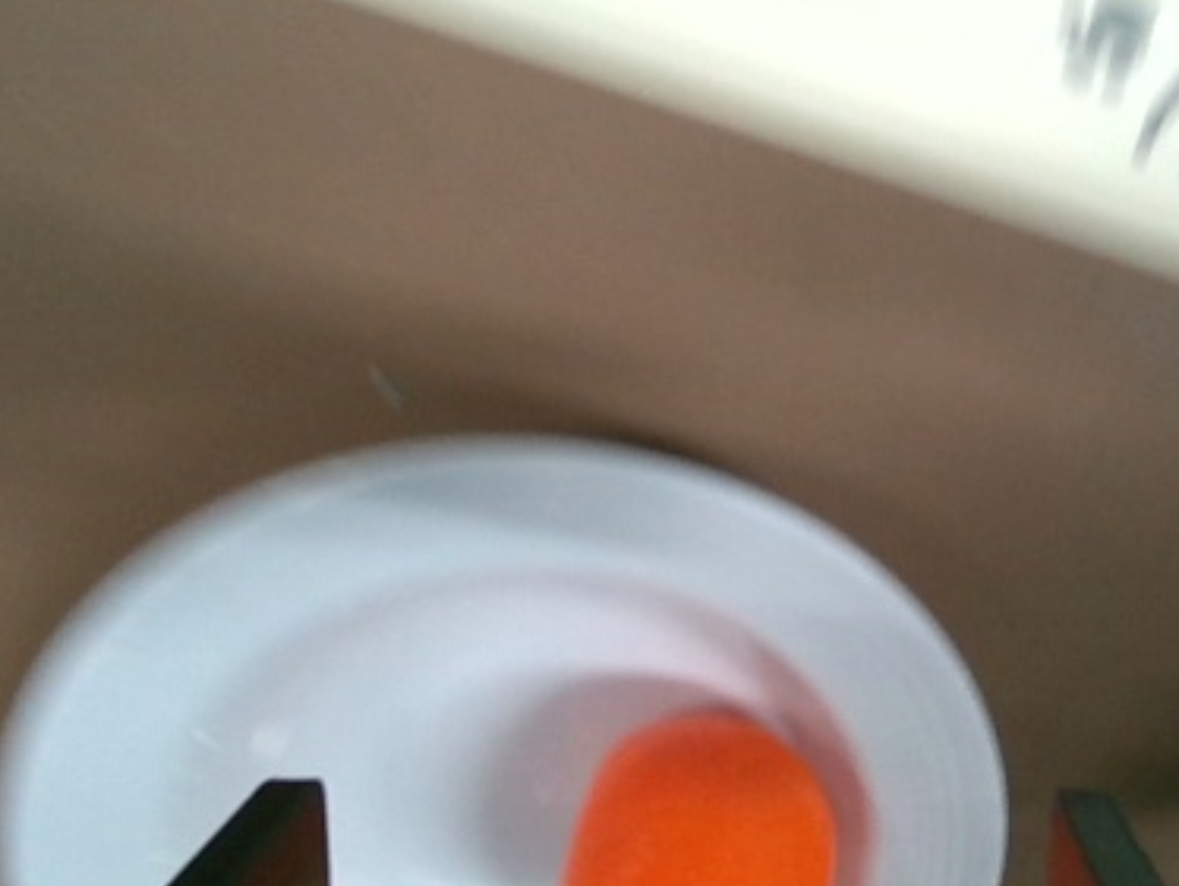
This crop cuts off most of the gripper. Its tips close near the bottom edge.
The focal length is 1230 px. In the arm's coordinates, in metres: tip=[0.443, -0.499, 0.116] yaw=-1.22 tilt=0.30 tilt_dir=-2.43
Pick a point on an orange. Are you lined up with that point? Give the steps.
Orange: pixel (698, 884)
Spot straight below the gripper: (664, 535)
Error right in the image ~ 0.003 m
Error up in the image ~ -0.060 m
Image right, in the arm's axes = (cos(yaw), sin(yaw)) = (cos(-1.22), sin(-1.22)) = (0.344, -0.939)
Image up, in the arm's axes = (-sin(yaw), cos(yaw)) = (0.939, 0.344)
Move = error right * image right + error up * image up = 0.003 * (0.344, -0.939) + (-0.060) * (0.939, 0.344) = (-0.055, -0.023) m
New position = tip + move = (0.443, -0.499) + (-0.055, -0.023) = (0.388, -0.522) m
Length of the move = sqrt((-0.055)**2 + (-0.023)**2) = 0.060 m
Lined up (within 0.02 m)? 0.060 >= 0.02, so no
